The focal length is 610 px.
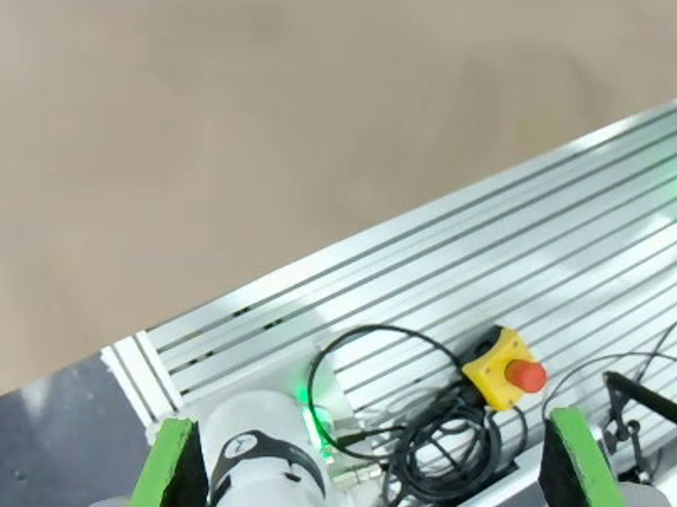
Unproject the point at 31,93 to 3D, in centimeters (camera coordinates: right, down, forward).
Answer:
(-28.6, -14.8, 50.4)

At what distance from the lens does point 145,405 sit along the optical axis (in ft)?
2.32

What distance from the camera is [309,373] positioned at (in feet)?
2.35

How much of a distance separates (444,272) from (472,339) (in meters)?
0.10

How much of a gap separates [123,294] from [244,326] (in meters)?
0.20

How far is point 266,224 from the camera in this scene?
22.02 inches

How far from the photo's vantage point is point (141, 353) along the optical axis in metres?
0.70

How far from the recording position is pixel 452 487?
76.7cm

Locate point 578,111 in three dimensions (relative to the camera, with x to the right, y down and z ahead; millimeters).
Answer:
(249, -149, 592)

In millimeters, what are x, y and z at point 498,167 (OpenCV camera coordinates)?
(157, -86, 586)

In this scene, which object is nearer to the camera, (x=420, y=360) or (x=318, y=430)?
(x=318, y=430)

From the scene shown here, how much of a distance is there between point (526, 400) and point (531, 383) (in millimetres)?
133

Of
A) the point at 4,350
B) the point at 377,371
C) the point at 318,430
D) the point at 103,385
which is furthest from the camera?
the point at 103,385

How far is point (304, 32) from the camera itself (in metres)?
0.54

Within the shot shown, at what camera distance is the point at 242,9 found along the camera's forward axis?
1.721ft

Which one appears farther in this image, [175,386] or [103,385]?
[103,385]

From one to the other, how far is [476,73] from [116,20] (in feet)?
1.13

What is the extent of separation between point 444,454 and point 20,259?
570 millimetres

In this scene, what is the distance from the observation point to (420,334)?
74.6 cm

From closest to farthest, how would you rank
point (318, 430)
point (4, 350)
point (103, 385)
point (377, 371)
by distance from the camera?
point (4, 350) < point (318, 430) < point (377, 371) < point (103, 385)

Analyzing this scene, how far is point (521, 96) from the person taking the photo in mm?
580

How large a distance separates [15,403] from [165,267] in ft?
3.76
